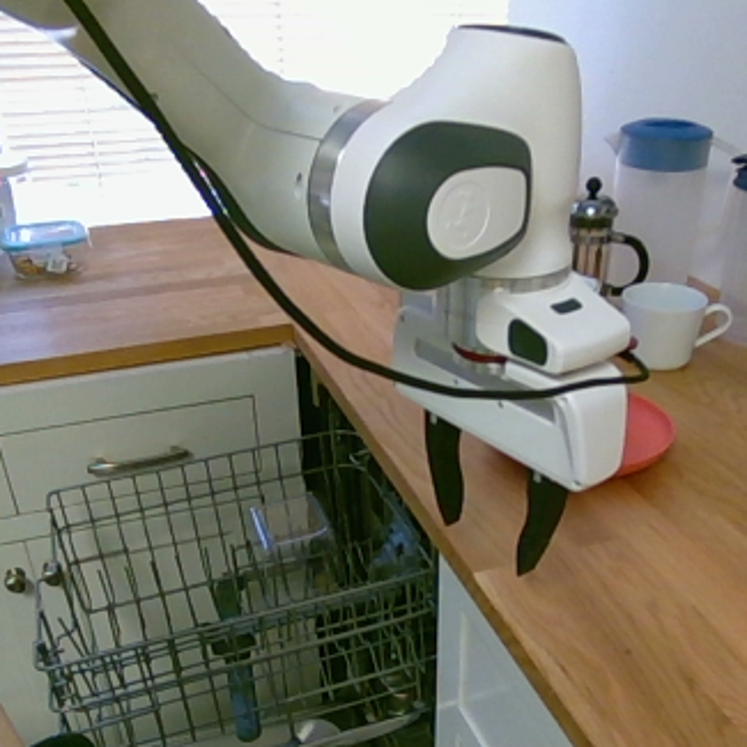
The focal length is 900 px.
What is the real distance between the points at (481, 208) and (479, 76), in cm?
7.1
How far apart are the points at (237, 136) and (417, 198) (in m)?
0.12
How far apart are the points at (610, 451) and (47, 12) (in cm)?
38.1
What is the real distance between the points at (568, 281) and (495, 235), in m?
0.10
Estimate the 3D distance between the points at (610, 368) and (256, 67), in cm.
26.7
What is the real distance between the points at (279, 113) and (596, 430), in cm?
26.1
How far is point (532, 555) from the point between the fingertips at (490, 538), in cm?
5.2
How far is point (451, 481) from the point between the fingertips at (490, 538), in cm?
5.4
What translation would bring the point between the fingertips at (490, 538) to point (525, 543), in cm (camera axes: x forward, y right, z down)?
-5.1, 2.0, 0.2
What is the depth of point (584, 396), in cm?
54.2
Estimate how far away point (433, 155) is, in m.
0.45
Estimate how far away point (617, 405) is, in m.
0.56
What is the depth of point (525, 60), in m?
0.48
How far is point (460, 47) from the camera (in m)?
0.49
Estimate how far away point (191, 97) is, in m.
0.47
